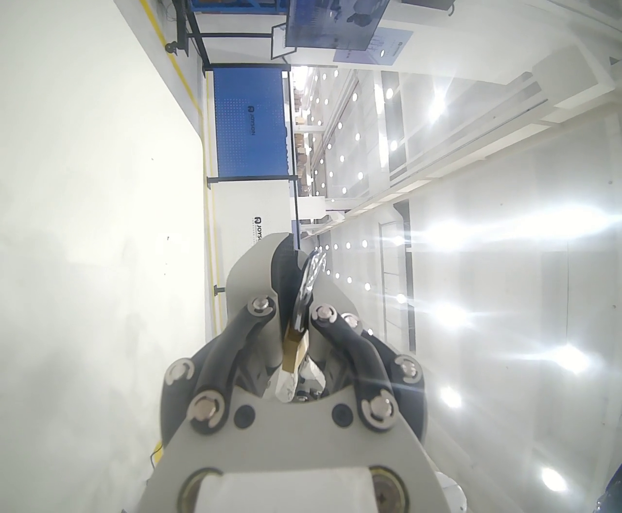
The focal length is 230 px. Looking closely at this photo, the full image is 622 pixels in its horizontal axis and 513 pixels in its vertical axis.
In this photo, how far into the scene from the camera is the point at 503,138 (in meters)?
2.669

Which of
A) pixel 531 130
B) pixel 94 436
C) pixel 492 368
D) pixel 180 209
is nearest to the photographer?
pixel 94 436

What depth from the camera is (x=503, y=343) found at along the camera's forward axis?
302.0 cm

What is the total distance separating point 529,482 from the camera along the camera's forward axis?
8.668ft

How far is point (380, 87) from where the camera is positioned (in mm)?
4616

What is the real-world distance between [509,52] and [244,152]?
135.11 inches

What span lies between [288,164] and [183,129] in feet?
9.124

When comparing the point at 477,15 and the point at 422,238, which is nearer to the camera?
the point at 477,15

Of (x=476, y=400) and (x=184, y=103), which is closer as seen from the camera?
(x=184, y=103)

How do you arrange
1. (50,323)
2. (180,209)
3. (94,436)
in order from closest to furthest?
1. (50,323)
2. (94,436)
3. (180,209)

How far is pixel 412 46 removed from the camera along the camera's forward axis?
2604 millimetres

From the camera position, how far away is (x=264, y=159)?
10.029ft

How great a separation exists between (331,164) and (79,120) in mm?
7297

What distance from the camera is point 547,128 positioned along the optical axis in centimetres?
240.8

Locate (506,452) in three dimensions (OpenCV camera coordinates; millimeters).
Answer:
(2932, 2811, 2983)

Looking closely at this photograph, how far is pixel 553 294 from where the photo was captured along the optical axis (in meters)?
2.462

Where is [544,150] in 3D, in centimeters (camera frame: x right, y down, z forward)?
(274.6, -119.5, 240.4)

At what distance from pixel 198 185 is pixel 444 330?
4.545 metres

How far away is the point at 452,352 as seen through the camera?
381.6 centimetres

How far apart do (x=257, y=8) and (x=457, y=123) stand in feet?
10.649

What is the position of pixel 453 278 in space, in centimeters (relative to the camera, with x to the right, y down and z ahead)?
(245.3, 35.4, 370.0)

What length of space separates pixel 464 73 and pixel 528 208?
6.534 feet

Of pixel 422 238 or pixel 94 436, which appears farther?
pixel 422 238
